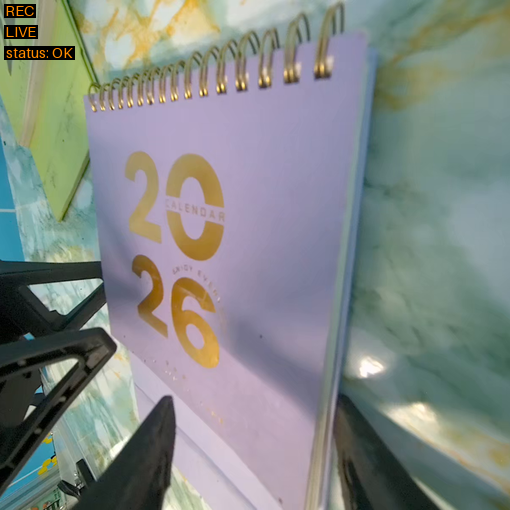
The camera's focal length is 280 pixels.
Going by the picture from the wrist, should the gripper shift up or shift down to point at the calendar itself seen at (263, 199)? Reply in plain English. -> Up, in its own frame.
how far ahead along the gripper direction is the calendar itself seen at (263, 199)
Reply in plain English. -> 1.8 centimeters ahead.
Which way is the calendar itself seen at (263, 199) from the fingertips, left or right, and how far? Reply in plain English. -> Around 0.5 centimeters right.
